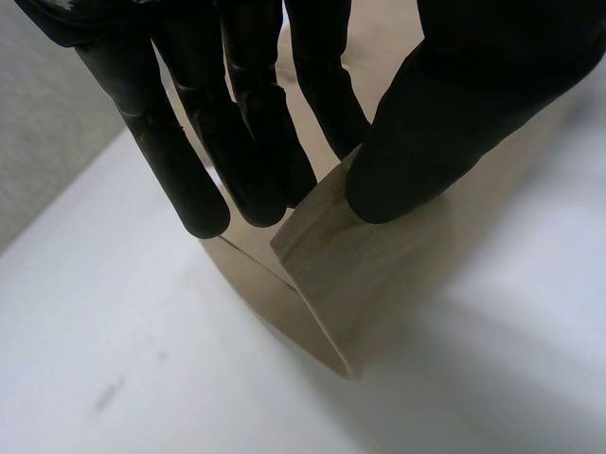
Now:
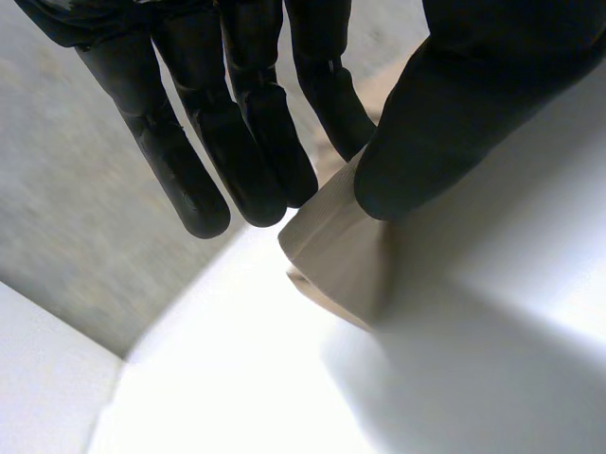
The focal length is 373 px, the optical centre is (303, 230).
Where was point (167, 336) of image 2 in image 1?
out of view
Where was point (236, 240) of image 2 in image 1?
[60, 199]
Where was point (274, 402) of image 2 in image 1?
[92, 319]
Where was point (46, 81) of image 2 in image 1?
out of view
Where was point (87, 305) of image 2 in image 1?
out of view
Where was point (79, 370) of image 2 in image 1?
out of view
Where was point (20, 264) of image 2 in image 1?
out of view
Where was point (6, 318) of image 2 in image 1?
out of view
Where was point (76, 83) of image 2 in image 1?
out of view
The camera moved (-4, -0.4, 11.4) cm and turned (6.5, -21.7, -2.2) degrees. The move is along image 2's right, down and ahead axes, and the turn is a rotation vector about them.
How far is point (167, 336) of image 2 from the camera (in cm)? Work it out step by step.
Same point in image 1: out of view, so can't triangulate
Depth by eye: about 57.6 cm
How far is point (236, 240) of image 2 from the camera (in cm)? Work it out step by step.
Same point in image 1: (60, 199)
Lens distortion: small
Without the rotation = (60, 199) rotated by (-6.5, 21.7, 2.2) degrees = (229, 238)
Disparity in x = 229 - 236 = -7 px, too small to triangulate
Depth by eye: about 69.1 cm
